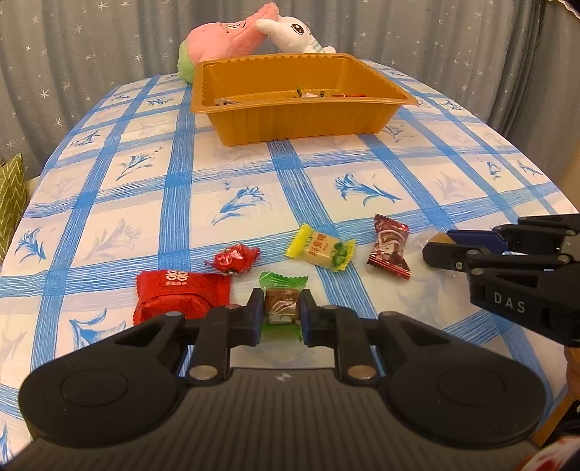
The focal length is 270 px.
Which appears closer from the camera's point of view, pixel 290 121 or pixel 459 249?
pixel 459 249

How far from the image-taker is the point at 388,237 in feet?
0.624

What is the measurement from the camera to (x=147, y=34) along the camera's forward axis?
1.752 ft

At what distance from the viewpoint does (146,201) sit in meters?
0.236

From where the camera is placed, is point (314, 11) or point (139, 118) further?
point (314, 11)

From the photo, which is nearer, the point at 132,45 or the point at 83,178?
the point at 83,178

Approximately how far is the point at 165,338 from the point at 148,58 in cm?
80.3

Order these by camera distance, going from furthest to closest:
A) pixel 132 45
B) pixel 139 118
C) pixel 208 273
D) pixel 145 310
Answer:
pixel 132 45 → pixel 139 118 → pixel 208 273 → pixel 145 310

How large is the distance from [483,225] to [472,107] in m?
1.101

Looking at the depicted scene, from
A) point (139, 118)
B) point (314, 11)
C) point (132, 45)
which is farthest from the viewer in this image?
point (314, 11)

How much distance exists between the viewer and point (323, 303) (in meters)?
0.171

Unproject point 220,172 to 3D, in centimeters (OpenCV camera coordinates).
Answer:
(-6.4, -5.8, 26.7)

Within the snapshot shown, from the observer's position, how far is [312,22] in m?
0.613

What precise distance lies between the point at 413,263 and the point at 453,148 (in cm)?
24.6

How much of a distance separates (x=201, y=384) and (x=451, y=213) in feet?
0.859

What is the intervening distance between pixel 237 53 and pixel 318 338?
1.789ft

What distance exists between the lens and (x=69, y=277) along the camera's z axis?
173 millimetres

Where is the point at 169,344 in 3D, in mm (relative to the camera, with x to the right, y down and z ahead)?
(-35, 36, 74)

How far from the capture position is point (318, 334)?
0.311 feet

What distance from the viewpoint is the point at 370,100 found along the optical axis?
0.872ft

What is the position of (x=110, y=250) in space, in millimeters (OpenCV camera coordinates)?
(-145, 18, 195)

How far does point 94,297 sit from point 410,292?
0.234 m

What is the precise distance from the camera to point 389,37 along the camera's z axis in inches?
27.50
